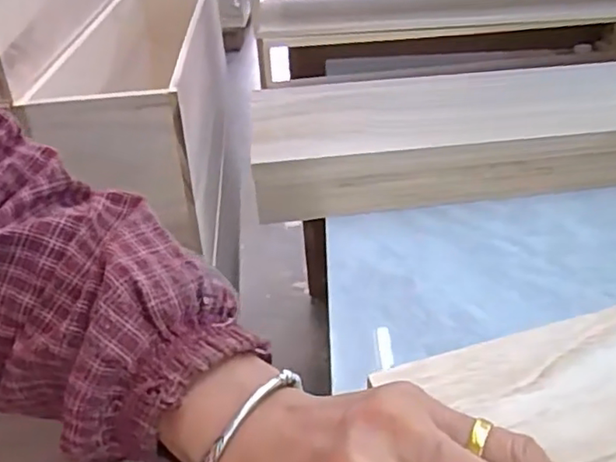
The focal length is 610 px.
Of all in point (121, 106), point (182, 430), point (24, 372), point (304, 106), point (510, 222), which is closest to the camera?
point (182, 430)

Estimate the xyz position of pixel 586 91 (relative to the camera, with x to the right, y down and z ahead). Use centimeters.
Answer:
(31.7, -15.9, 65.9)

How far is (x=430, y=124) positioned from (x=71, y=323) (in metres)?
0.45

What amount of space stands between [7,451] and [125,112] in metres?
0.37

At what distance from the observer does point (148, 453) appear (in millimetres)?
260

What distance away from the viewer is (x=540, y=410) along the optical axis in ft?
0.83

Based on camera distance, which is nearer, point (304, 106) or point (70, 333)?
point (70, 333)

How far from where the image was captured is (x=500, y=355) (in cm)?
27.9

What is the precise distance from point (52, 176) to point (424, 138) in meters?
0.39

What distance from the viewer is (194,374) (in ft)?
0.80

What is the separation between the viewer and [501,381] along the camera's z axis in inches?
10.47

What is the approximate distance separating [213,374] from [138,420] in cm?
3.2

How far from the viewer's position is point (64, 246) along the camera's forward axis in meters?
0.27

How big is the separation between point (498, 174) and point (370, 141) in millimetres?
134

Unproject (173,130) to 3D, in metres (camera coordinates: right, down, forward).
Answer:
(-0.105, -0.081, 0.483)

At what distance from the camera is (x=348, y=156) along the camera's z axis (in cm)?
57.2

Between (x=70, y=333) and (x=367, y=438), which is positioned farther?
(x=70, y=333)

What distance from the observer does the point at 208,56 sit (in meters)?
0.98

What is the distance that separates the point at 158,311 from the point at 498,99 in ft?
1.71

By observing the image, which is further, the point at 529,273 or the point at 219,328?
the point at 529,273

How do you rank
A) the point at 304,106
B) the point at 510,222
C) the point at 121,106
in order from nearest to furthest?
the point at 121,106 → the point at 510,222 → the point at 304,106

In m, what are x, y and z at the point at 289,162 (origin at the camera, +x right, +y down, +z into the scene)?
(-0.016, -0.065, 0.568)

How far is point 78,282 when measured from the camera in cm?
26.7
